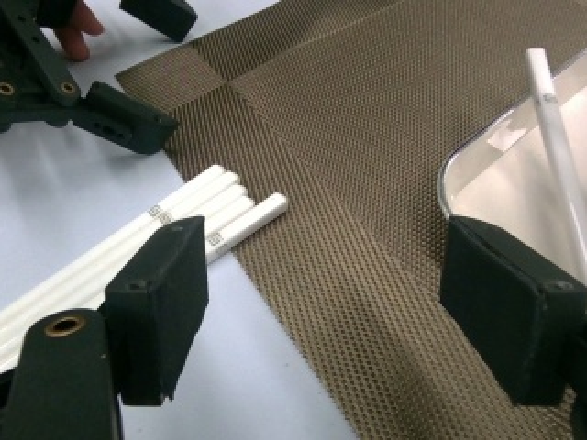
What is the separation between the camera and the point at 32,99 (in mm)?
153

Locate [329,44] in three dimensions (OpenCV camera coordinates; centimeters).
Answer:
(2.1, -10.2, 23.1)

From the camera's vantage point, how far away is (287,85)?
0.702 feet

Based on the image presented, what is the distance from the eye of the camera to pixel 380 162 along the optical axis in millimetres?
180

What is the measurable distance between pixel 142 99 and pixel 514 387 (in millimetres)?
218

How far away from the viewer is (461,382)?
5.03 inches

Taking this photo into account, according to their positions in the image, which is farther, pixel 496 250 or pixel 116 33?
pixel 116 33

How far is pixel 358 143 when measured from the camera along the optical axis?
0.614ft

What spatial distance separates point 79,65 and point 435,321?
24.5 cm

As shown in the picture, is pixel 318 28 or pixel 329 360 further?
pixel 318 28

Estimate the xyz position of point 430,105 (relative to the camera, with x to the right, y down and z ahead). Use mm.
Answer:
(68, -57, 197)

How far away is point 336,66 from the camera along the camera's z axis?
0.720ft

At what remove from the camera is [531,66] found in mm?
168

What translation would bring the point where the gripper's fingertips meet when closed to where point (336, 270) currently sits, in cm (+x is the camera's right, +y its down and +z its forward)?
(0.8, 1.3, 4.0)

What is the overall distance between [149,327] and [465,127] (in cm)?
17.1

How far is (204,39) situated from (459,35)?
15.2 centimetres

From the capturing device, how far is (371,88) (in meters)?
0.21

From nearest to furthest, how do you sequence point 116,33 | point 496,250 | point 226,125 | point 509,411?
point 496,250 < point 509,411 < point 226,125 < point 116,33

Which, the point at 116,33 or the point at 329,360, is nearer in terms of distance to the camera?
the point at 329,360

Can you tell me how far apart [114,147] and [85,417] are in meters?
0.18

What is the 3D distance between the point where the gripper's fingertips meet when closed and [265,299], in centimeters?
4.7

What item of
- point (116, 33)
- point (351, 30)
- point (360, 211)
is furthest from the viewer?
point (116, 33)

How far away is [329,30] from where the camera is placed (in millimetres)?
239

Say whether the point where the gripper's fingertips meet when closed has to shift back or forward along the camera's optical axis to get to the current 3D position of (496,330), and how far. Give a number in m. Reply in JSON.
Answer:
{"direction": "back", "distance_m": 0.037}

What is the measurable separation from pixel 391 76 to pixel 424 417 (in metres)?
0.16

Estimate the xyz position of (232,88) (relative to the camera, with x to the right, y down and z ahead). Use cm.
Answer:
(-3.3, -7.1, 21.7)

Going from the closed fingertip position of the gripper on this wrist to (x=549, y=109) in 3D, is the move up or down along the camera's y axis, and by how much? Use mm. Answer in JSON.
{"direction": "up", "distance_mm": 49}
